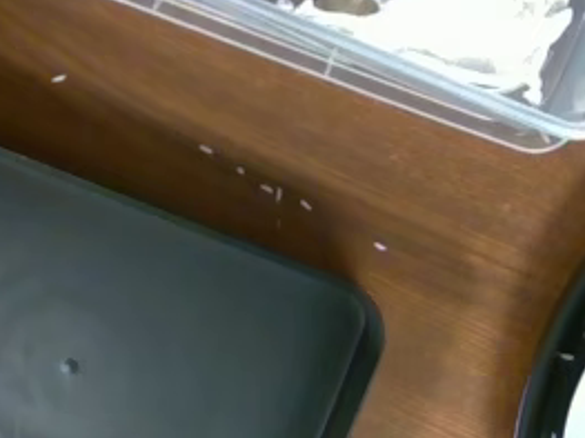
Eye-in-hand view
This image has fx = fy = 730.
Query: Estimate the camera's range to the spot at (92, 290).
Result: ~36 cm
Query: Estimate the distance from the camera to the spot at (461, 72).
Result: ~32 cm
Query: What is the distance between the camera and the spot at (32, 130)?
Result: ~37 cm
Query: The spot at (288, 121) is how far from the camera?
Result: ~35 cm
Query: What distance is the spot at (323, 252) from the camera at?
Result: ~35 cm
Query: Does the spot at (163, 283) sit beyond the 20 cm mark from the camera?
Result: yes
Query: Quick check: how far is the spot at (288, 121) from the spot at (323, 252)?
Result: ~6 cm
